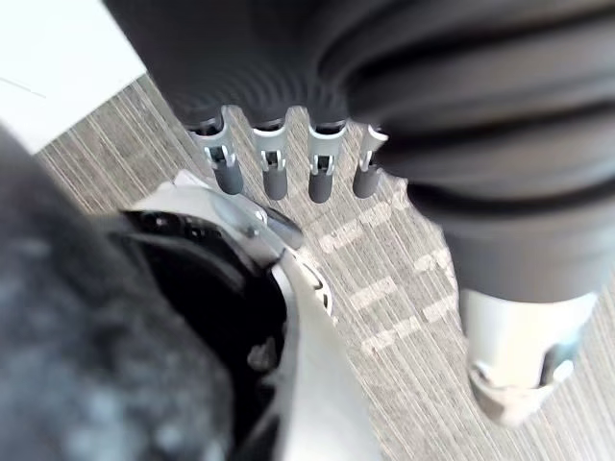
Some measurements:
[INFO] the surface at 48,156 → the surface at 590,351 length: 51.4 inches.
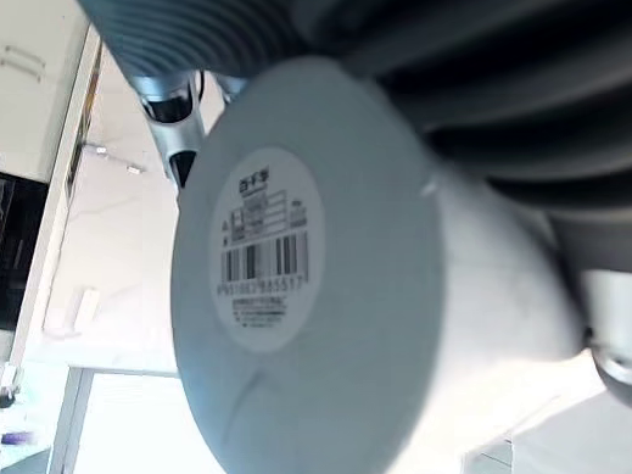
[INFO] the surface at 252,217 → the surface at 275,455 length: 1.9 inches.
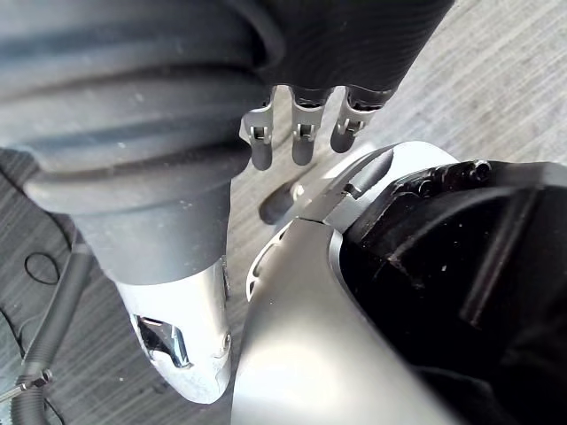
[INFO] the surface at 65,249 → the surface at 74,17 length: 32.9 inches.
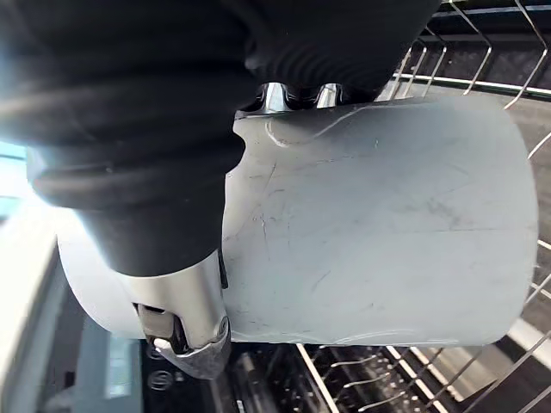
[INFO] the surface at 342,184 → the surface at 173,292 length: 2.3 inches.
